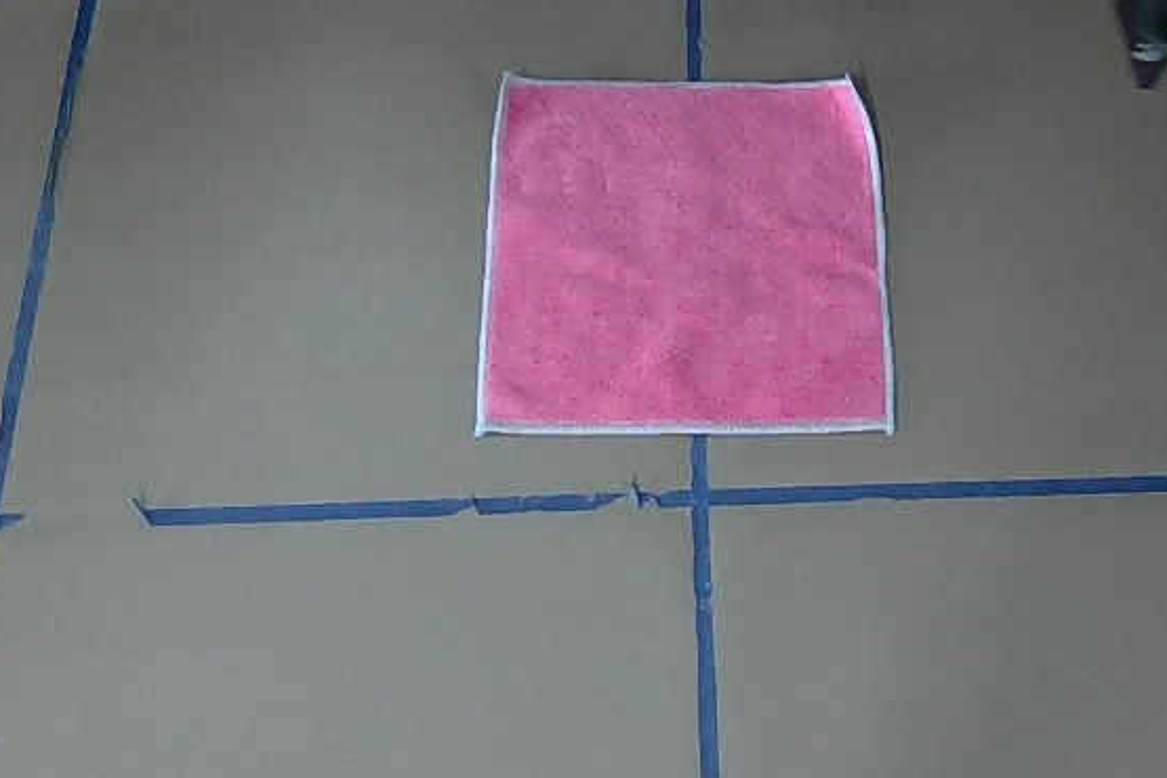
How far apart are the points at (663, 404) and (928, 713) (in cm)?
23.2
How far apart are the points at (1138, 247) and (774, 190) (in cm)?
23.2
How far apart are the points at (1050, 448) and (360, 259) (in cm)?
43.2
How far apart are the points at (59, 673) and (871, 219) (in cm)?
52.7
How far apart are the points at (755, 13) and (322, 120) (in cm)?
29.0
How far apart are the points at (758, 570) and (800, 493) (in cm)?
5.2
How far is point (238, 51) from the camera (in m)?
0.94
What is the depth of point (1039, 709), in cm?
79.1
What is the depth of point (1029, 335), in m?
0.89
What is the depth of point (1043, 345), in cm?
88.3
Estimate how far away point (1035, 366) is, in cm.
88.0
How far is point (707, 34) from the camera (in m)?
0.96
